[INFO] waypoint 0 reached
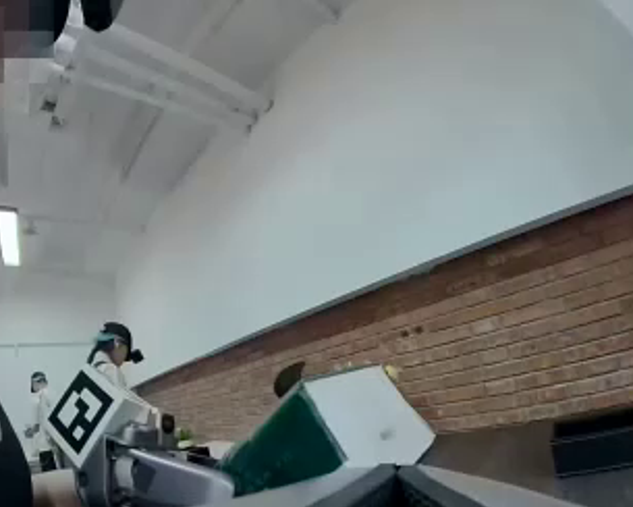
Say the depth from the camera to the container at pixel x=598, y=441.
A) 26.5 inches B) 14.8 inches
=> B
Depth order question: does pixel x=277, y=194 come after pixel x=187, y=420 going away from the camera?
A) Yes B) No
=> B
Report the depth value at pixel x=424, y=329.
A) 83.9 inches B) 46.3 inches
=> B
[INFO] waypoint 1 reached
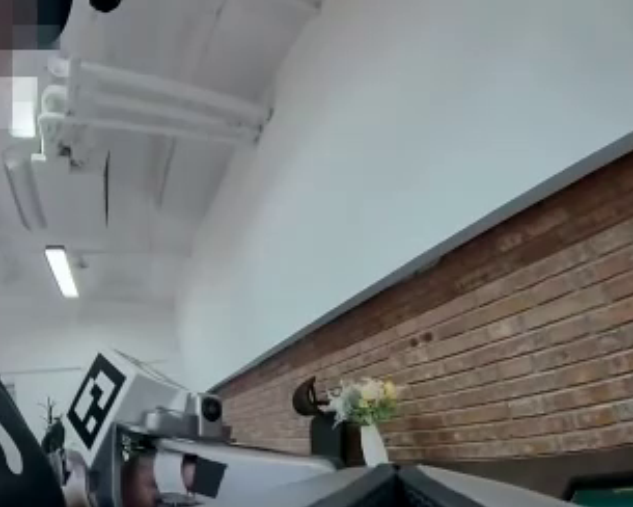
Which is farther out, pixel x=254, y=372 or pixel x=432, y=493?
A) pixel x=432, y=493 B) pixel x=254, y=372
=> B
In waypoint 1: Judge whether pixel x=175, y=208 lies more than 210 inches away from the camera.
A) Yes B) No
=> B
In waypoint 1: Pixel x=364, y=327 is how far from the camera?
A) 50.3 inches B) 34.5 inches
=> A
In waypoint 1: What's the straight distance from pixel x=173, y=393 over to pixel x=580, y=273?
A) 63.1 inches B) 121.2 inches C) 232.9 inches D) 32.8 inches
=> D
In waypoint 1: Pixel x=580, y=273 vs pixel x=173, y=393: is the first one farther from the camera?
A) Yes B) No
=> A
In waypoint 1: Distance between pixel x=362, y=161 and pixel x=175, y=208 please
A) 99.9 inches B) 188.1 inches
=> A
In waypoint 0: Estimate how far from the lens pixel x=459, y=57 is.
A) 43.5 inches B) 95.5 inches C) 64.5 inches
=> A
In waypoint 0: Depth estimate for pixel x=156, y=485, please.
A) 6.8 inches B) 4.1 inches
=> A
